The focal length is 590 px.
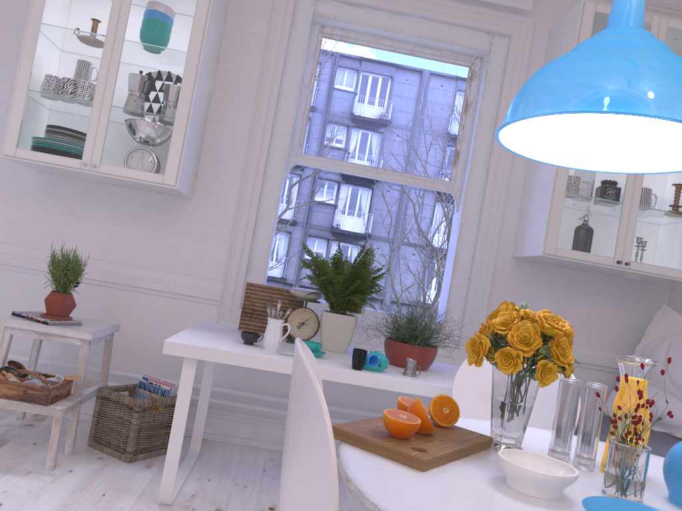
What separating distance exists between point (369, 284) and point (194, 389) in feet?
3.92

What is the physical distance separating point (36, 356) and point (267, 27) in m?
2.08

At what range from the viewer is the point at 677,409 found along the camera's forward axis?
2.82 metres

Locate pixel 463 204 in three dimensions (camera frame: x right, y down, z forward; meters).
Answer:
(0.69, -0.29, 3.33)

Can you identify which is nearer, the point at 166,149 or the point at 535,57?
the point at 166,149

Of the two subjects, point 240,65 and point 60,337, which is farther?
point 240,65

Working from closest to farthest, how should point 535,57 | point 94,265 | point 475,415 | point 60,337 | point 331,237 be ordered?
1. point 475,415
2. point 60,337
3. point 94,265
4. point 535,57
5. point 331,237

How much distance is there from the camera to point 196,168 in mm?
3150

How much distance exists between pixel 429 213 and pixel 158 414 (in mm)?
4541

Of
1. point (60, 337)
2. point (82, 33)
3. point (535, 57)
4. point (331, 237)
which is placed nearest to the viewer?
point (60, 337)

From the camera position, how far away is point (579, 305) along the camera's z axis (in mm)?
3329

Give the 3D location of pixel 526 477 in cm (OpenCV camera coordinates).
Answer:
(33, 39, 105)

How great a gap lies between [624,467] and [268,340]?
146 cm

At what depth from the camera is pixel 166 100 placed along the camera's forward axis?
110 inches

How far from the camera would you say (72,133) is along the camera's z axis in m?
2.76

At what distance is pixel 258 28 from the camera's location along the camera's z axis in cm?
323

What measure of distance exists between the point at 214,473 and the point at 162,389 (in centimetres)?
47

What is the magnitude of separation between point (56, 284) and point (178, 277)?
2.18 ft

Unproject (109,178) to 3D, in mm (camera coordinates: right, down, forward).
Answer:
(-1124, -373, 2867)

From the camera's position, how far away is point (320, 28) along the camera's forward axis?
134 inches

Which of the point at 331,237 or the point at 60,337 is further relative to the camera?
the point at 331,237

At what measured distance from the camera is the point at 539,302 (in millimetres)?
3313

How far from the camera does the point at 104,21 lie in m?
2.78
